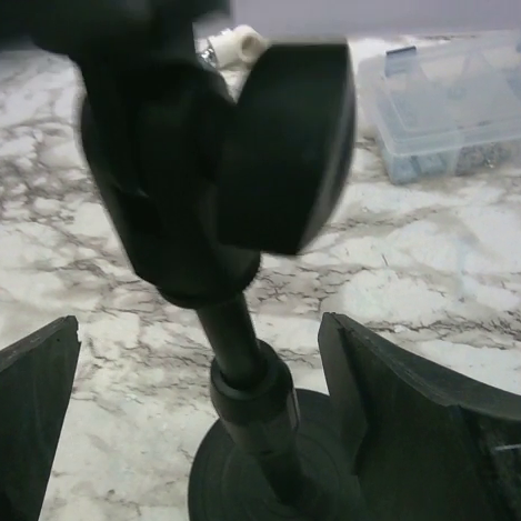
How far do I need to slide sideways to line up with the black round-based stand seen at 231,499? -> right: 1.2 centimetres
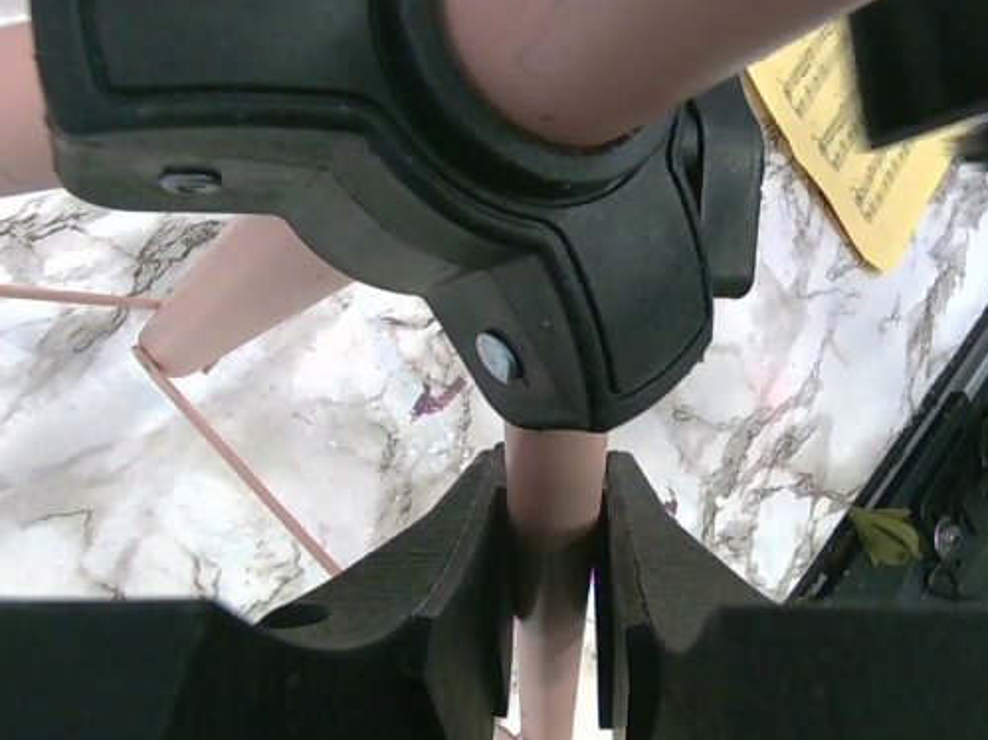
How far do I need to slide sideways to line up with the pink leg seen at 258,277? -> left: 4.8 centimetres
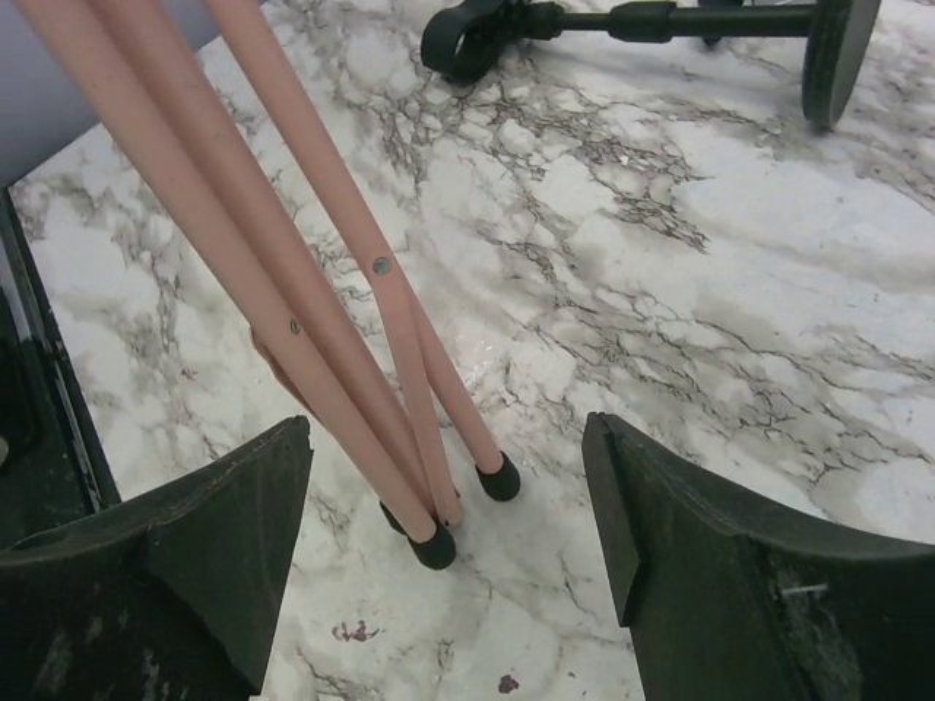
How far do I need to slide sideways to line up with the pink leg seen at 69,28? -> left: 8.3 centimetres
